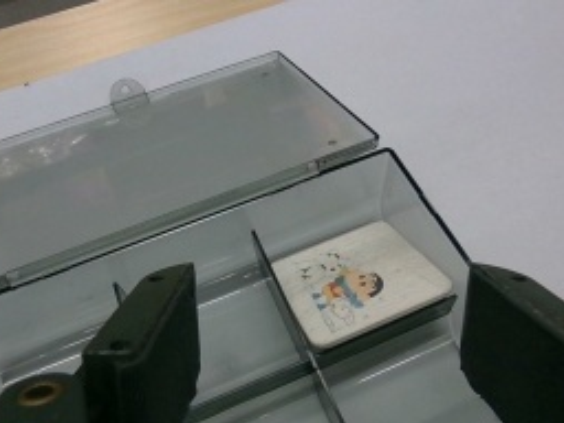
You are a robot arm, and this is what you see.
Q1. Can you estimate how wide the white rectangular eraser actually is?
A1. Close to 58 millimetres.

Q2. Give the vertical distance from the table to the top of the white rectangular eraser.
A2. It reaches 30 millimetres.

